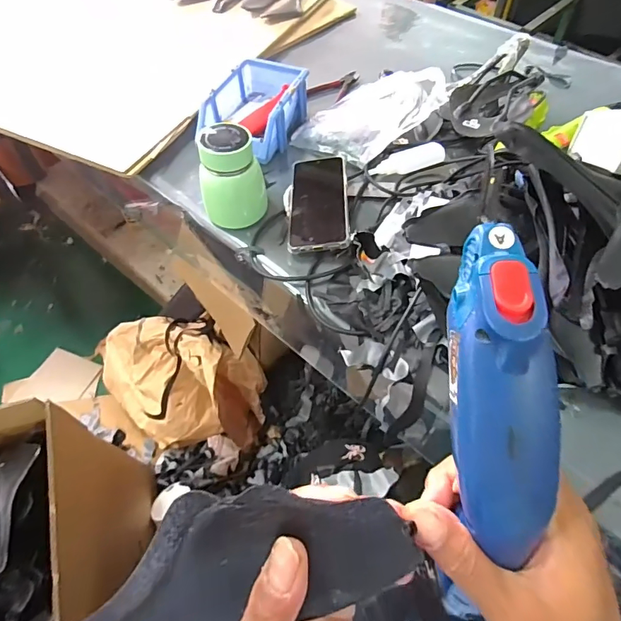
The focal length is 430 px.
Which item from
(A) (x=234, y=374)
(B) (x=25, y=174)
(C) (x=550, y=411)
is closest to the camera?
(C) (x=550, y=411)

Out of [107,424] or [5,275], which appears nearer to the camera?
[107,424]

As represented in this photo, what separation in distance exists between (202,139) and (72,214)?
1334 mm

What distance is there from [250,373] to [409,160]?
661 mm

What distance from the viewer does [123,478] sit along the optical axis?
0.984 metres

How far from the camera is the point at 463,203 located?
1.542ft

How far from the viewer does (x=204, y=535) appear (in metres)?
0.202

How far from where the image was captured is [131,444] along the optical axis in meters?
1.277

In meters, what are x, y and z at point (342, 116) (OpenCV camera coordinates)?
(0.049, -0.292, 0.607)

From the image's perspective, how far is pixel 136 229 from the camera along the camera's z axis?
4.705 ft

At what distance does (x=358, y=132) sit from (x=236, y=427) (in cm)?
75.7

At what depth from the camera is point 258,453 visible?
44.12 inches

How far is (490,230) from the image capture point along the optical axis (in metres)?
0.175

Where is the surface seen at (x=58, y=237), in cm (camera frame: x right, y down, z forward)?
(-97.4, -29.6, 168.3)

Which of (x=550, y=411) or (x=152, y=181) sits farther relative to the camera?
(x=152, y=181)

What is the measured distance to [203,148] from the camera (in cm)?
48.5

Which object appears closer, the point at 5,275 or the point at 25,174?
the point at 5,275

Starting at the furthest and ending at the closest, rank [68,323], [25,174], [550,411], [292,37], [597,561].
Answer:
1. [25,174]
2. [68,323]
3. [292,37]
4. [597,561]
5. [550,411]

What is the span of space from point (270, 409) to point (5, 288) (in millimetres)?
1097

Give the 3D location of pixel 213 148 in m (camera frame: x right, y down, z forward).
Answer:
(-0.113, -0.191, 0.482)

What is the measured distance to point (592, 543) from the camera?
0.650 feet

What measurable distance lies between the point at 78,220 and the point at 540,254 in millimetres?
1533
